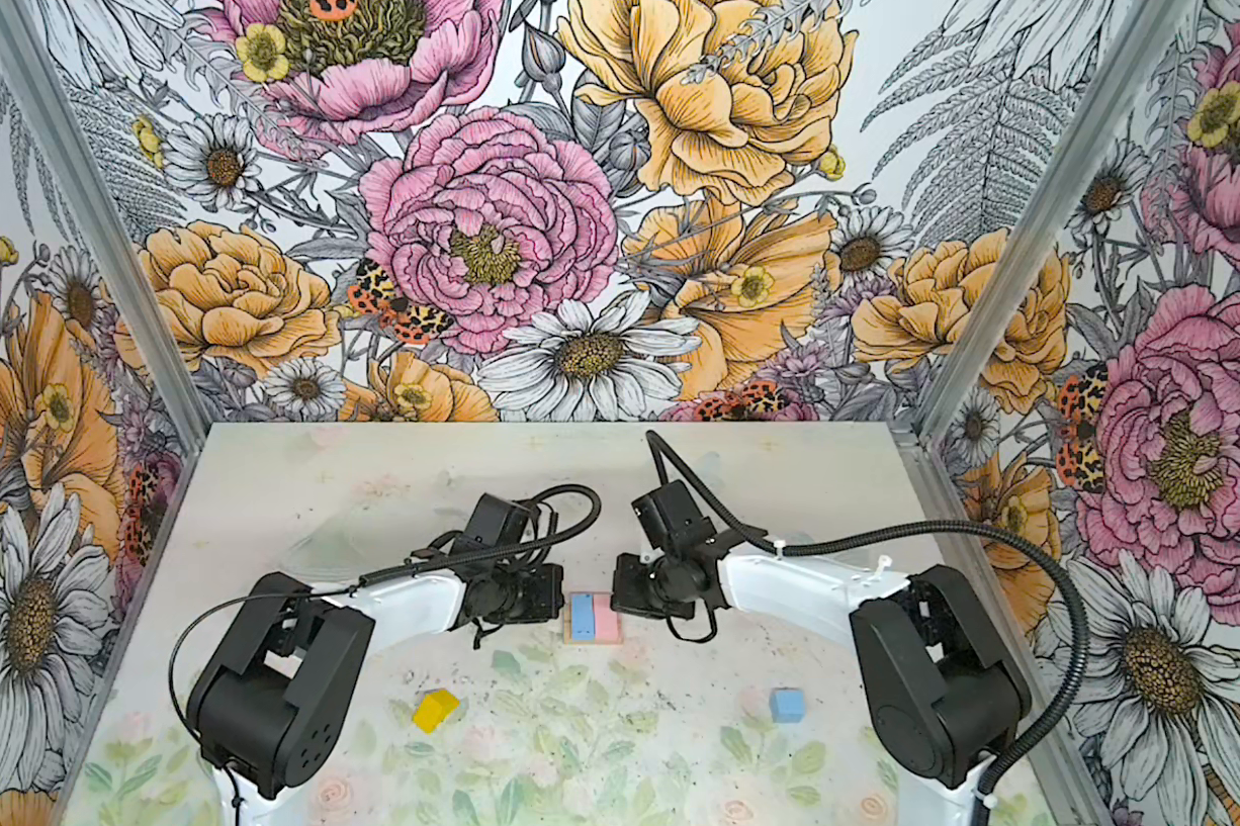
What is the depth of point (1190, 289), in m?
0.796
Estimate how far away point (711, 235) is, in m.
1.020
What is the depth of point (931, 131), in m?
0.922
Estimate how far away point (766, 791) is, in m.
0.878
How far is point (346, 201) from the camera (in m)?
0.973
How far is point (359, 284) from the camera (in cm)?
106.1
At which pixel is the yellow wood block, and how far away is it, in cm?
(439, 705), 91.9 cm
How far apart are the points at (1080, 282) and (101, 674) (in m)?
1.335
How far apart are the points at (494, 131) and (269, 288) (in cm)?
38.4
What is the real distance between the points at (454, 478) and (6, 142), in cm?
66.4
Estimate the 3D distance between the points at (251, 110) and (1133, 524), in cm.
111.2
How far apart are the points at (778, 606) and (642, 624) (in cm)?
35.4
